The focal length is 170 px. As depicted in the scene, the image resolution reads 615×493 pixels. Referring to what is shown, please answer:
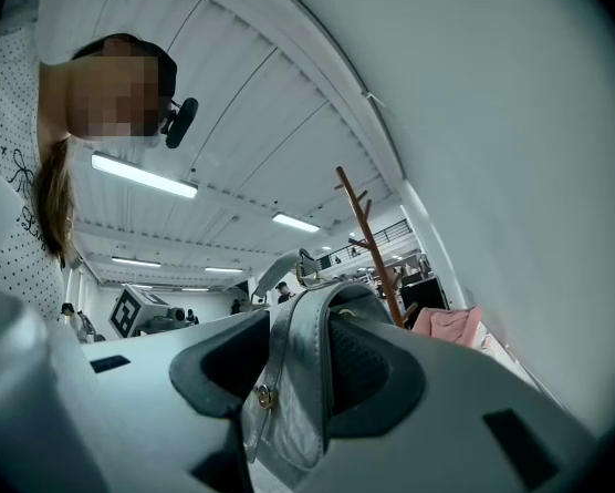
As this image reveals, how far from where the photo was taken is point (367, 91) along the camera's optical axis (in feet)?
3.456

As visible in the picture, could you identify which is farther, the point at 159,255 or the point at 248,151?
the point at 159,255

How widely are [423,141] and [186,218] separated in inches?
127.46

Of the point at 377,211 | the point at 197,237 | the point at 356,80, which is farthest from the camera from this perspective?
the point at 377,211

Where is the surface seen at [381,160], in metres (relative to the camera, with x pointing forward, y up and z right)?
(2.060, 1.178, 1.043)

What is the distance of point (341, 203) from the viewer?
129.61 inches

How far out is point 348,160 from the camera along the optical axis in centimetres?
221.2

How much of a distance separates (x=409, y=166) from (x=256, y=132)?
5.696ft

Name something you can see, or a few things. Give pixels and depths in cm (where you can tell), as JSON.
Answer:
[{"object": "small gold stud", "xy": [262, 397]}, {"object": "stitched strap", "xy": [280, 338], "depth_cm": 10.1}]

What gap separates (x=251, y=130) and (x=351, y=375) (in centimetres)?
194.9

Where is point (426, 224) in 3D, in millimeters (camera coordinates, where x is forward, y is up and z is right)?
(2169, 291, 1739)

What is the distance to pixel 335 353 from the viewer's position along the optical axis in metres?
0.085

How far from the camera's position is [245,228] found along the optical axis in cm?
324.5

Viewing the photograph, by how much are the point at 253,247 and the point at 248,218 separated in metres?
1.446

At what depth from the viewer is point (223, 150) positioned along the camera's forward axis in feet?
5.071

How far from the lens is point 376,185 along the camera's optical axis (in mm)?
2974

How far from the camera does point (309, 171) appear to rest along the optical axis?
2.243 metres

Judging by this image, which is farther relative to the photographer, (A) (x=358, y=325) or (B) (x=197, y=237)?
(B) (x=197, y=237)
